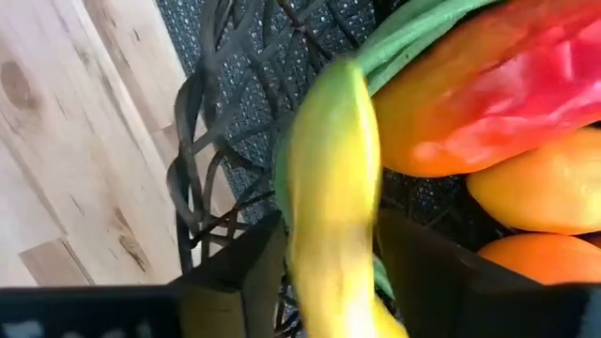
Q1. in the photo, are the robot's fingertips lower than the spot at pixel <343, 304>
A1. No.

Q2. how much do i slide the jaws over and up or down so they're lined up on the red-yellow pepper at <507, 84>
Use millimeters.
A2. The offset is 67 mm to the right and 45 mm up.

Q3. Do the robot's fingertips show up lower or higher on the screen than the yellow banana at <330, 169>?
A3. The robot's fingertips are lower in the 2D image.

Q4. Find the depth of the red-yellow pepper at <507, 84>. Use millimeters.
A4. It's about 116 mm away.

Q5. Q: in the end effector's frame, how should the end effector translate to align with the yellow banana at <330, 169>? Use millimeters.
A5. The move is 3 mm to the left and 21 mm up.

